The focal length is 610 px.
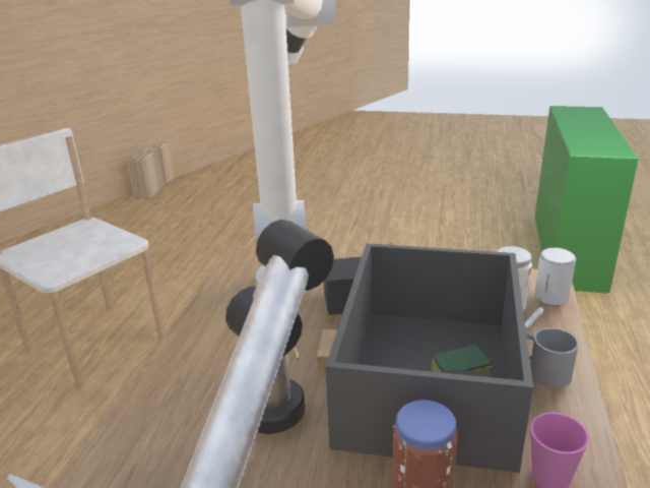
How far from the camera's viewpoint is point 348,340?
1031 millimetres

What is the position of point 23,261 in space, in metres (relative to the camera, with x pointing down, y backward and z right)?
(0.066, -2.294, -1.117)

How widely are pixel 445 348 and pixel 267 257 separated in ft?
1.48

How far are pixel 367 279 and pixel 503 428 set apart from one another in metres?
0.42

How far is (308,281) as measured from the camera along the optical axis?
37.07 inches

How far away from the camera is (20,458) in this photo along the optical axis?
2049mm

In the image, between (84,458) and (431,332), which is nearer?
(84,458)

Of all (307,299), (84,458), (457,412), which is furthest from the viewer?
(307,299)

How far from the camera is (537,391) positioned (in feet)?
3.54

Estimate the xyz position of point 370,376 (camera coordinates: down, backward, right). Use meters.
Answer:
(0.196, -0.895, 0.067)

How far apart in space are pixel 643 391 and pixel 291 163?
1701mm

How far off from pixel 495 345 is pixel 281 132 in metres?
0.60

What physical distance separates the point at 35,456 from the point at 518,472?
1728mm

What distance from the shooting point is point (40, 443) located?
6.895 feet

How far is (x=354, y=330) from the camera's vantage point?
1094 millimetres

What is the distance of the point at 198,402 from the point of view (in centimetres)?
109.6

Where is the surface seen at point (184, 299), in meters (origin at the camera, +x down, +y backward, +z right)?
(0.261, -2.878, -0.661)

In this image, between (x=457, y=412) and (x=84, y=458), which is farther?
(x=84, y=458)

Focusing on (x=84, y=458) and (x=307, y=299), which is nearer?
(x=84, y=458)

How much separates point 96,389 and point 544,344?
1796 millimetres

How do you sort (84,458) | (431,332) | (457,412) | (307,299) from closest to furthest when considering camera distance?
(457,412) < (84,458) < (431,332) < (307,299)

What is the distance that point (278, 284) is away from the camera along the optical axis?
892mm

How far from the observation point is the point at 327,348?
117.0 centimetres
